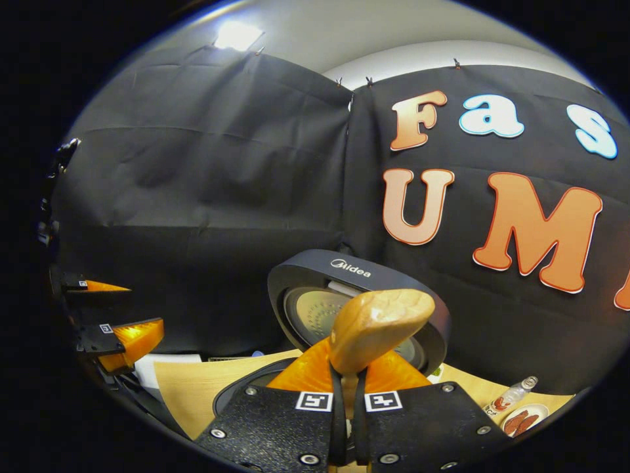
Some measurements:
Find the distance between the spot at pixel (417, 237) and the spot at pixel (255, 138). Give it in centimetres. Approximately 80.3cm
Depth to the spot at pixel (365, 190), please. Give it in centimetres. Approximately 88.9cm
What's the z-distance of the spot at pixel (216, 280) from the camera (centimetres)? Approximately 90.1cm
